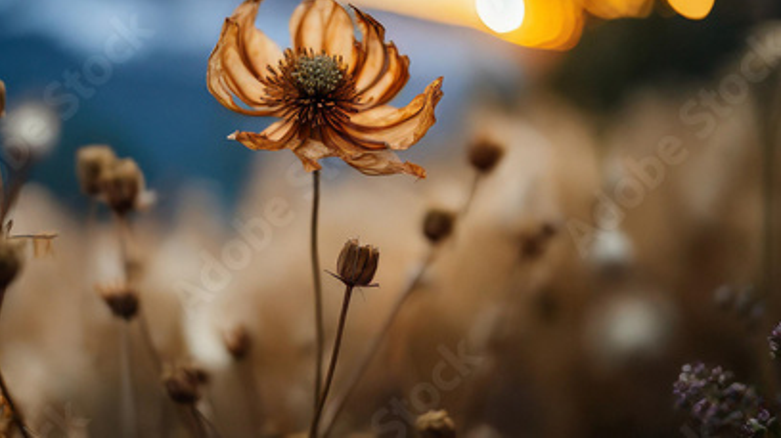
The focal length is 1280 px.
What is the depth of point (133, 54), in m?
0.332
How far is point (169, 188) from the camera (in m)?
0.330
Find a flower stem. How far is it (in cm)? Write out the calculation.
Position in the image: (316, 287)
Edge pixels: (314, 171), (316, 404)
Apparent span = sqrt((316 - 314)**2 + (404 - 171)**2) = 233 px
Real span ~ 5.2 cm
Depth = focal length * real span / apparent span = 1280 * 5.2 / 233 = 28.6 cm
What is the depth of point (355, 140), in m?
0.279
